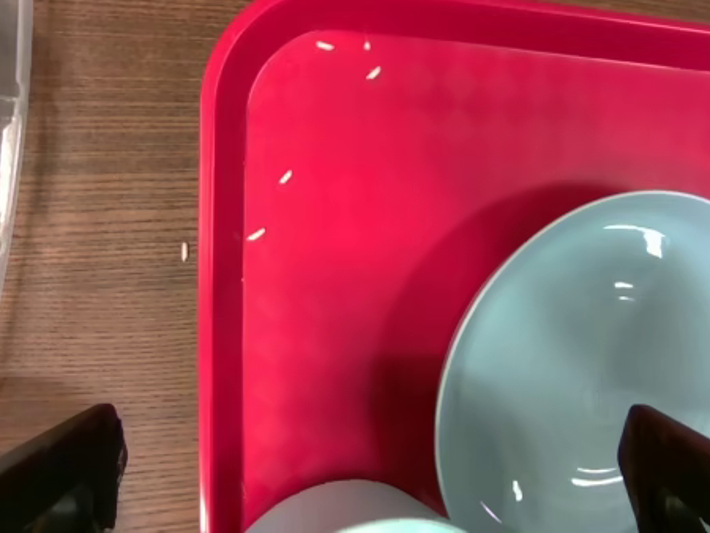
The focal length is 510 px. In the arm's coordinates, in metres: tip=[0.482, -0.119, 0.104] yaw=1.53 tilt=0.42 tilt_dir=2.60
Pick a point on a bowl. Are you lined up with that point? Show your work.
Bowl: pixel (636, 311)
Where the gripper would land: (314, 311)
Offset right in the picture ~ 0.146 m
Offset up in the picture ~ -0.005 m
Picture right, in the arm's axes = (cos(yaw), sin(yaw)) = (cos(1.53), sin(1.53)) = (0.041, 0.999)
Picture up, in the arm's axes = (-sin(yaw), cos(yaw)) = (-0.999, 0.041)
Move = offset right * picture right + offset up * picture up = 0.146 * (0.041, 0.999) + (-0.005) * (-0.999, 0.041) = (0.011, 0.146) m
Target = tip + move = (0.482, -0.119) + (0.011, 0.146) = (0.493, 0.027) m
Distance to move = sqrt(0.011**2 + 0.146**2) = 0.146 m
Lined up (within 0.02 m)? 0.146 >= 0.02, so no
